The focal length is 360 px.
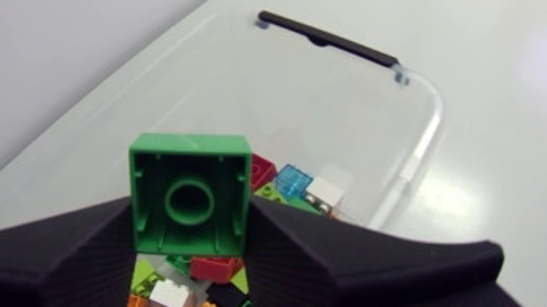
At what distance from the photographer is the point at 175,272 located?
32.5 cm

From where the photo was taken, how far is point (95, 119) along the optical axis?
0.215 m

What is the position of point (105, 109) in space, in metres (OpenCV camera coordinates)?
(-0.110, -0.028, 0.218)

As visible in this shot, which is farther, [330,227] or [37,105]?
[37,105]

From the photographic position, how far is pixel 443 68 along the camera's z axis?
1.423ft

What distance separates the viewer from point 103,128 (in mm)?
222

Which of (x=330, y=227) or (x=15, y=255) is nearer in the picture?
(x=15, y=255)

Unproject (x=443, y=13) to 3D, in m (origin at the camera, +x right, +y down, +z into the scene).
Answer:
(0.280, -0.205, 0.496)

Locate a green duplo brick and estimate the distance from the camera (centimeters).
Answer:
(191, 185), 10.2 centimeters

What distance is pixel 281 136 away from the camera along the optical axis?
0.326 metres

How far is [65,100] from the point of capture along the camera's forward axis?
1.577 ft

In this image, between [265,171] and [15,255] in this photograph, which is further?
[265,171]

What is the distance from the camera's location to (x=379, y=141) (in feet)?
0.823

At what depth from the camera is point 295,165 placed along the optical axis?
34.1cm

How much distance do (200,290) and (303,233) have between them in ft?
0.910

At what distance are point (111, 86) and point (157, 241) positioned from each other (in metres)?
0.466

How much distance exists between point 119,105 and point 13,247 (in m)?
0.197
